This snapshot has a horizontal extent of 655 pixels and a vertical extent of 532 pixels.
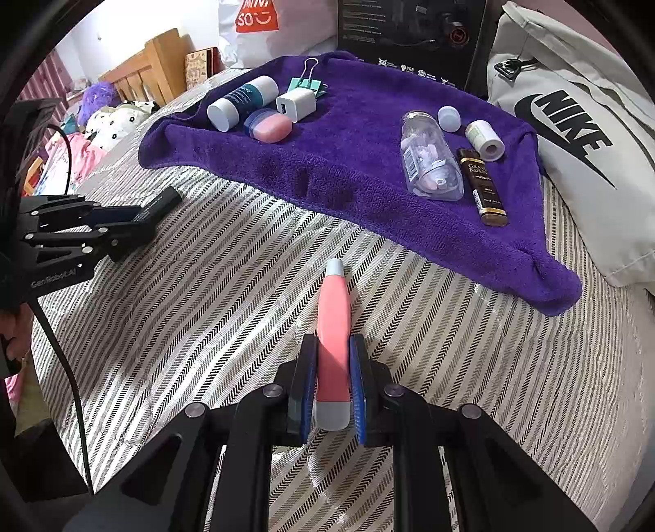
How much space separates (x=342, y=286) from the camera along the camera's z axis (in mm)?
129

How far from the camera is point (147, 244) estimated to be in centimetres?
15.7

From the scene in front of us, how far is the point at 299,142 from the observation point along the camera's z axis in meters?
0.19

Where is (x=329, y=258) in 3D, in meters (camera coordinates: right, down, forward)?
(-0.002, -0.012, 0.148)

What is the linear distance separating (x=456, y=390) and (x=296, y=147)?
8.15 inches

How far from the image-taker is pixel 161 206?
163 mm

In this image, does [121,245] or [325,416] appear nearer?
[325,416]

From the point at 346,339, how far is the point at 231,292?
0.239 feet

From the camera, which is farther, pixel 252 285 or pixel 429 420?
pixel 252 285

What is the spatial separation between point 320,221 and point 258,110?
0.433 feet

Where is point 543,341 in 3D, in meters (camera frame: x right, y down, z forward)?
(0.138, 0.042, 0.119)

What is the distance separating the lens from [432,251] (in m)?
0.14

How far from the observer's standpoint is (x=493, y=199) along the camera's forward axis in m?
0.15

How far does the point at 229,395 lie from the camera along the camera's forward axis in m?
0.11

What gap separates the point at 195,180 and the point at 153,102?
115.4 centimetres

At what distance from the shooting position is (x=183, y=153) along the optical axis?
0.19 metres
